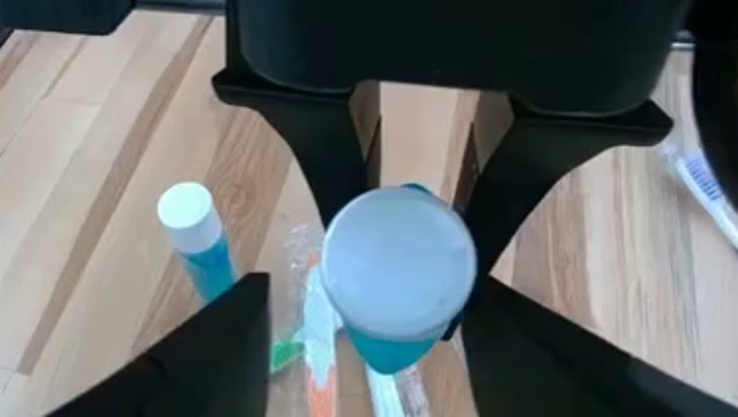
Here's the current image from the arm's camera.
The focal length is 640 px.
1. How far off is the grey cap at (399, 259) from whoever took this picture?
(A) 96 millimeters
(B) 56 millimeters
A
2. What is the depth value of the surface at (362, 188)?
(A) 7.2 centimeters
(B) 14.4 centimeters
B
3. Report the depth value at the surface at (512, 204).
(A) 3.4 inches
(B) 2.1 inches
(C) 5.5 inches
C
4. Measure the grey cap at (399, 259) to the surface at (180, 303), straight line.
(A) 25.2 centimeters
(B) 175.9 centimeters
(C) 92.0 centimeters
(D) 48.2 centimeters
A
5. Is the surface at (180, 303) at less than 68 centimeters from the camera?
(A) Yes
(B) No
A
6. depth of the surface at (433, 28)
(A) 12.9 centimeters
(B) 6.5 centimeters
B
